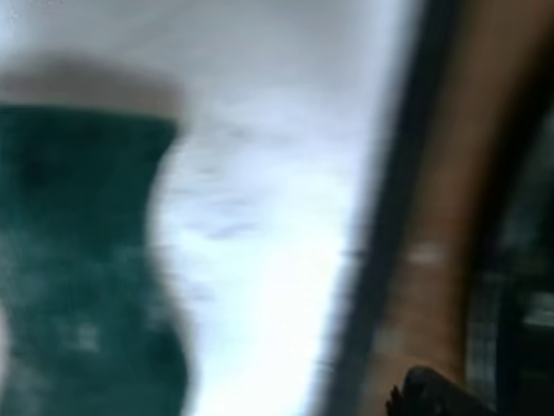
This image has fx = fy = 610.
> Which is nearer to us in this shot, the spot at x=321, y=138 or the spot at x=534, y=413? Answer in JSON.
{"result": "spot at x=321, y=138"}
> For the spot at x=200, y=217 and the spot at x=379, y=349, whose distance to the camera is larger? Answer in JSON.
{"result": "spot at x=379, y=349"}
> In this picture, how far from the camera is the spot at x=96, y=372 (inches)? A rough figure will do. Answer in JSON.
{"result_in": 8}
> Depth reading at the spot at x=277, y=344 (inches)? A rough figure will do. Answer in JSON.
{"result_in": 9}
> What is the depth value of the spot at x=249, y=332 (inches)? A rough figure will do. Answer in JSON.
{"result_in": 9}
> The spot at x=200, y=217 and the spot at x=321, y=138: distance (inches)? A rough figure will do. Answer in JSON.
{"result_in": 2}
